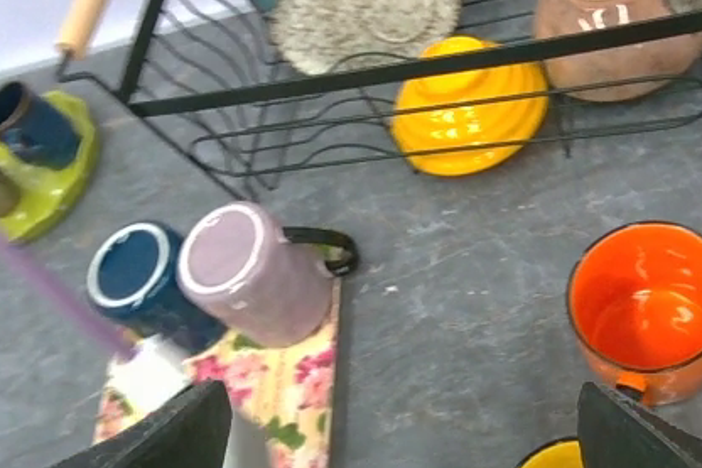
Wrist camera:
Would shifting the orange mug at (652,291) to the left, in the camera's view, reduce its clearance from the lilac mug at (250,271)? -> yes
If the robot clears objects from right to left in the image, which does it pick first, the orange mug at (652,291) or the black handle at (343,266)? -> the orange mug
